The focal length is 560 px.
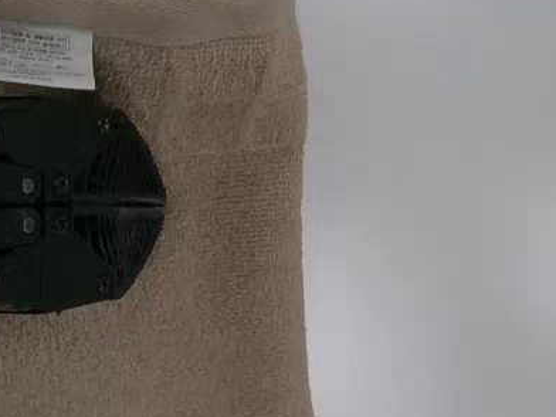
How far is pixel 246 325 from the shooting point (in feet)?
0.843

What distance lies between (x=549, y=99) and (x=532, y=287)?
0.140m

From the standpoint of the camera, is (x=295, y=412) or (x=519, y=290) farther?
(x=519, y=290)

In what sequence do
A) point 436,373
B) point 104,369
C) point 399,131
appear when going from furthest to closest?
point 436,373 > point 399,131 > point 104,369

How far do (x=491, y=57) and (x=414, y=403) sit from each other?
0.712 feet

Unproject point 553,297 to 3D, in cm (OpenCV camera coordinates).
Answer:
(21.8, 7.1, 41.9)

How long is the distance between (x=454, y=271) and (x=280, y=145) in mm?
160

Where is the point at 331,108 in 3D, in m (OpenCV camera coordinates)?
(0.024, -0.045, 0.249)

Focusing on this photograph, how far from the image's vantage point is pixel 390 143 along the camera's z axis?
275 millimetres

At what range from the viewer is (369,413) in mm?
322

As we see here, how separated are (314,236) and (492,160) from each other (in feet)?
0.453

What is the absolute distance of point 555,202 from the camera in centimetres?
38.4

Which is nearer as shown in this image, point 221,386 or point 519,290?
point 221,386

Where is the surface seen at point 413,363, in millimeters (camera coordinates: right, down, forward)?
(83, 95, 335)

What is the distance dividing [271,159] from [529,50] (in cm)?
19.1

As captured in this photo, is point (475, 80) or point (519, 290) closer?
point (475, 80)

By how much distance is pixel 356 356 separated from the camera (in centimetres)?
30.3

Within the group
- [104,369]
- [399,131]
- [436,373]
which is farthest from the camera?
[436,373]

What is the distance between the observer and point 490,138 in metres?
0.321

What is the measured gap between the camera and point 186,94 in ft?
0.678

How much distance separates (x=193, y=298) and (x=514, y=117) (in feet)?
0.728

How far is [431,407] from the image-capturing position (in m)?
0.360

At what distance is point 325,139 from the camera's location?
252mm
